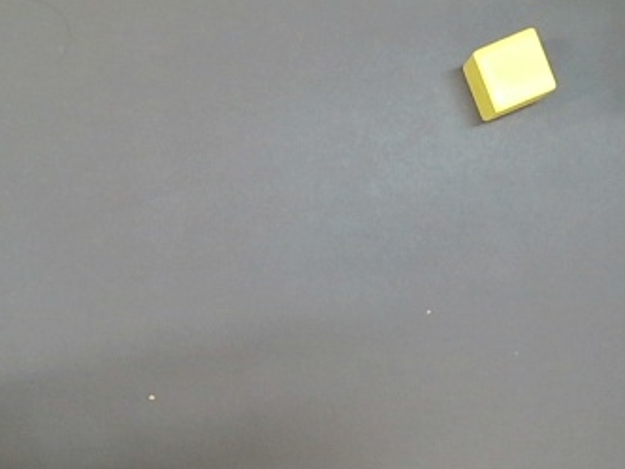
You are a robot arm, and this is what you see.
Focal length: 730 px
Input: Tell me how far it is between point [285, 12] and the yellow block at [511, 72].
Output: 7.4 in.
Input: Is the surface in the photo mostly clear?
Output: Yes, most of the surface is empty.
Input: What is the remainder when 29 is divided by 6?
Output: The remainder is 5.
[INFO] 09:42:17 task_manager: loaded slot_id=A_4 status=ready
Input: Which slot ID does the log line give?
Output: The slot ID is A_4.
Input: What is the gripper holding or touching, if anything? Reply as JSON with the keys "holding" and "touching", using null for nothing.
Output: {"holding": null, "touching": null}
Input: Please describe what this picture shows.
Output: A yellow block with rounded edges sits toward the upper right of a plain grey surface that has a few tiny pale specks on it.
